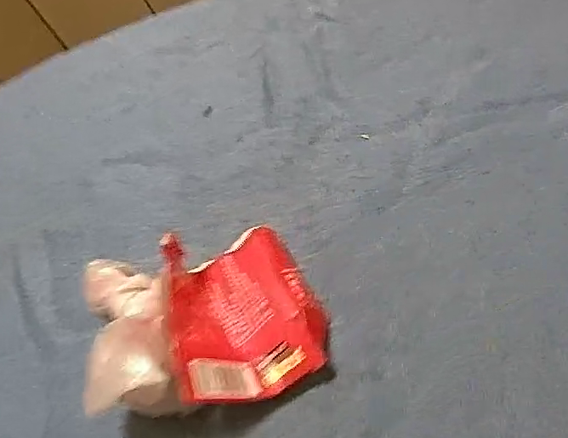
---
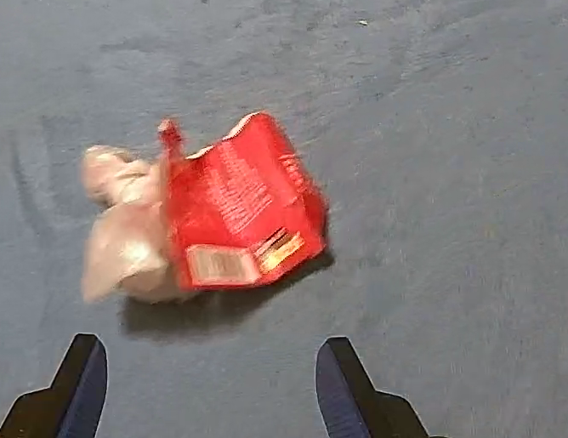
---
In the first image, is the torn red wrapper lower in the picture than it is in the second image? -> yes
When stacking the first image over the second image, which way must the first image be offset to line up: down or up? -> up
